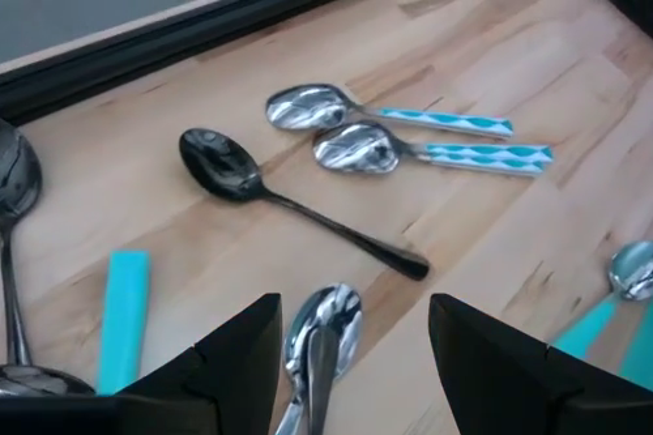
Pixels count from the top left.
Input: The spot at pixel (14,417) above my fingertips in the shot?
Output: No.
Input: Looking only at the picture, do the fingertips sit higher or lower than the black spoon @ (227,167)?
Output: The fingertips are lower in the picture.
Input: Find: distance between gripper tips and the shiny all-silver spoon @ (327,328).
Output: The separation between the fingertips and the shiny all-silver spoon @ (327,328) measures 117 millimetres.
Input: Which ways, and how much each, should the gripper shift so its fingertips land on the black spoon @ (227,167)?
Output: The arm brings its fingertips to the black spoon @ (227,167) by translating the gripper 63 millimetres to the left, 11 millimetres up and 147 millimetres forward.
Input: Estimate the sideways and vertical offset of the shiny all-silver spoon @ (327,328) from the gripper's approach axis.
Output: To center the shiny all-silver spoon @ (327,328) on the tool axis, the gripper moves 6 millimetres to the left and 65 millimetres down.
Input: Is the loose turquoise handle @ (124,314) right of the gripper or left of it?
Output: Aligning the TCP with the loose turquoise handle @ (124,314) requires a shift to the left.
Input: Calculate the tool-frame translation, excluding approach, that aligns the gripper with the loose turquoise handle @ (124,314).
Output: The alignment correction needed for the loose turquoise handle @ (124,314) in the end effector's frame is 103 millimetres to the left and 47 millimetres down.
